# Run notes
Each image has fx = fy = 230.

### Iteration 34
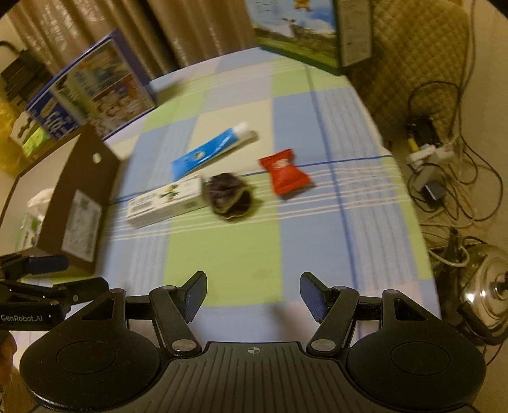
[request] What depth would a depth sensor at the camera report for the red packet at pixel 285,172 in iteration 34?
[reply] approximately 28.5 centimetres

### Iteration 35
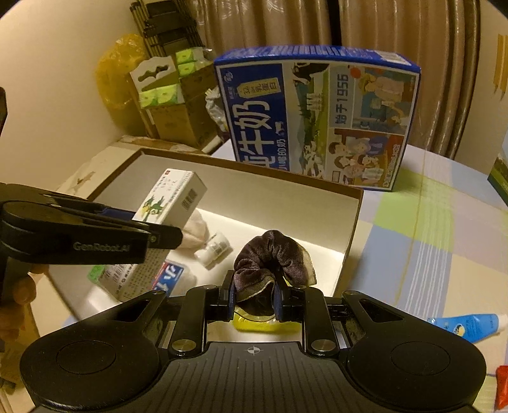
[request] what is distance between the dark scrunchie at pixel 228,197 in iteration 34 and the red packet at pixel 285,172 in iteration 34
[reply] approximately 7.5 centimetres
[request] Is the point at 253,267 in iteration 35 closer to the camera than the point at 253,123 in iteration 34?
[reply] yep
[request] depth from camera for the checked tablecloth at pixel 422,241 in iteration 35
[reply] approximately 29.8 centimetres
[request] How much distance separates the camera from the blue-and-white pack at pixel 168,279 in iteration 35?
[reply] approximately 28.2 centimetres
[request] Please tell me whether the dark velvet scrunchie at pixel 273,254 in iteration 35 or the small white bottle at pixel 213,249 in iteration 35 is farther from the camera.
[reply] the small white bottle
